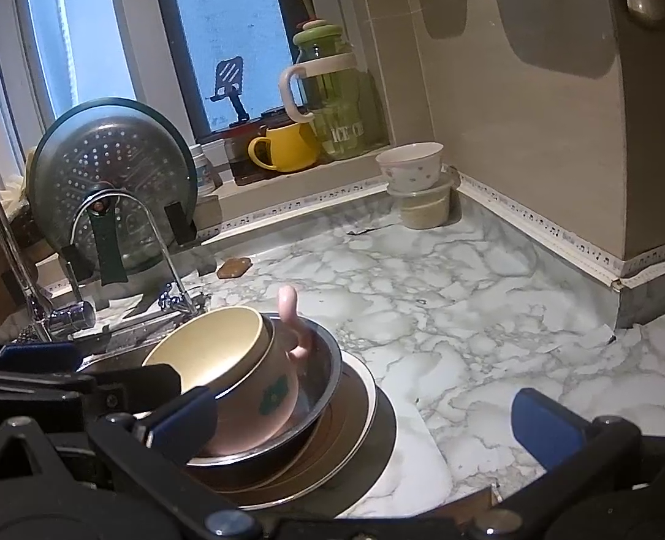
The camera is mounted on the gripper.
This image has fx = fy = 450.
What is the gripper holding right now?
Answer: Nothing
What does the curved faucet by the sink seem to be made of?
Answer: Shiny metal
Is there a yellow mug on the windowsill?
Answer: Yes, a yellow mug is sitting on the windowsill.
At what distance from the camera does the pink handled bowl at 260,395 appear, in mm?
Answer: 305 millimeters
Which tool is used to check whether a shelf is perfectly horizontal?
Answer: A spirit level
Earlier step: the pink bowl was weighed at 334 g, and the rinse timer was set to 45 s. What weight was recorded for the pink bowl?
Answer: The pink bowl was recorded at 334 g.
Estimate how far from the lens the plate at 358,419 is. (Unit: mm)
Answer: 364 millimeters
